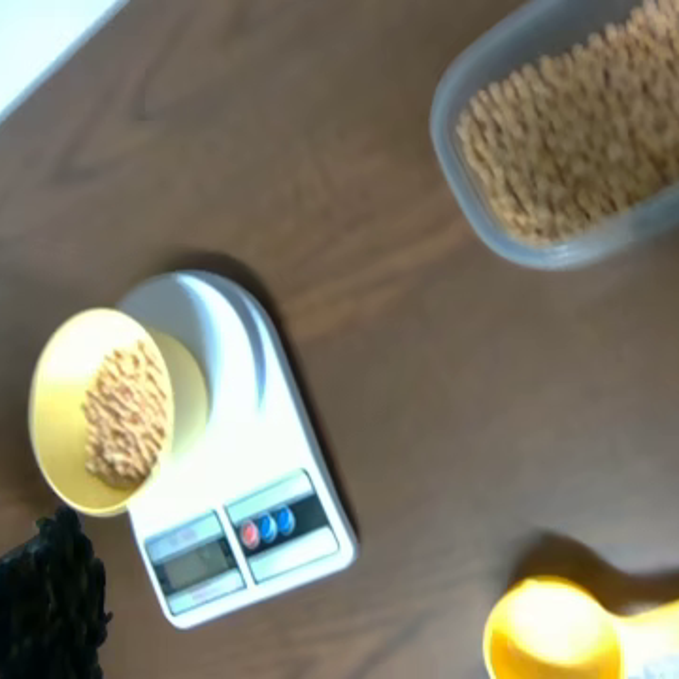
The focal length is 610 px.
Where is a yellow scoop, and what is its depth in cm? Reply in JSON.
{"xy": [557, 638], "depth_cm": 30.3}
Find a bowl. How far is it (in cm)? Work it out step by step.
Pixel: (99, 331)
Opposite edges: (46, 347), (163, 464)
Apparent span = √((163 − 46)² + (464 − 347)²) = 165 px
Physical span ≈ 10.5 cm
Distance = focal length × physical span ÷ apparent span = 610 × 10.5 ÷ 165 = 38.8 cm
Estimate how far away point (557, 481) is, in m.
0.33
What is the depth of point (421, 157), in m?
0.38
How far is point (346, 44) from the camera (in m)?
0.41
